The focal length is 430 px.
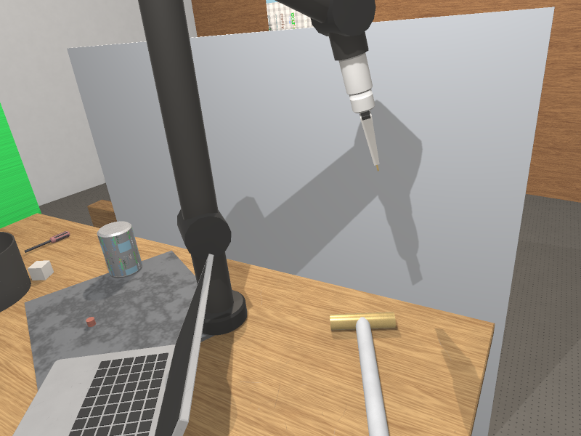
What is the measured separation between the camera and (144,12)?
56.0cm

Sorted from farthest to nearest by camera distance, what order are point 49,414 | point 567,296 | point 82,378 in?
1. point 567,296
2. point 82,378
3. point 49,414

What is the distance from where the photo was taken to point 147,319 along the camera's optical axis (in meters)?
0.816

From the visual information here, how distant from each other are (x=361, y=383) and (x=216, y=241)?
0.311 m

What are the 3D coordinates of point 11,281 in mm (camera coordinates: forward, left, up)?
(899, 590, -134)

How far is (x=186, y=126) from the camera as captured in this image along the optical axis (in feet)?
2.025

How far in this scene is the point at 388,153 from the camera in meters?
0.995

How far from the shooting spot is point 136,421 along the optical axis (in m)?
0.589

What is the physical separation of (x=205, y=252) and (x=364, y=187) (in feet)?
1.680

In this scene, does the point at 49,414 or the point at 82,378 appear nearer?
the point at 49,414

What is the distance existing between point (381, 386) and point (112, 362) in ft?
1.418

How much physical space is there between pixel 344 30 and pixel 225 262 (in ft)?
1.393

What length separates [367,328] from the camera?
703mm

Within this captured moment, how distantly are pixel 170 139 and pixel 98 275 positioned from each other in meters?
0.510

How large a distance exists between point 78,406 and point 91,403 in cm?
1.8

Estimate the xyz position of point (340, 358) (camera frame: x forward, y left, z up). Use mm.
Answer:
(680, -80, -225)

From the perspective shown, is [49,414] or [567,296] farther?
[567,296]

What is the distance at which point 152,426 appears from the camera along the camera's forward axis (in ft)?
1.901

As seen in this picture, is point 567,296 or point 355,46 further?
point 567,296

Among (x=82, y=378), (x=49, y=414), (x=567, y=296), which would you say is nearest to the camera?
(x=49, y=414)

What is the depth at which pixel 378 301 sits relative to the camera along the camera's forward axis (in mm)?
806

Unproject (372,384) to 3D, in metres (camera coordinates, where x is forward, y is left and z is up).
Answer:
(0.595, -0.115, -0.233)

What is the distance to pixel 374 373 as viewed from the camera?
2.019 feet
